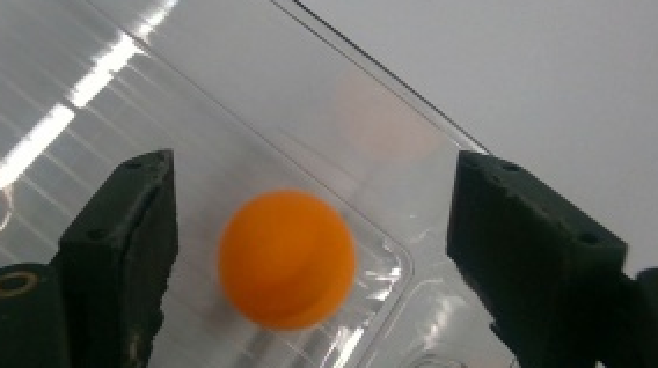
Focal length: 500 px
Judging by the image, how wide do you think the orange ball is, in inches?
approximately 1.8 inches
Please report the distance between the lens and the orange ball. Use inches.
approximately 6.5 inches
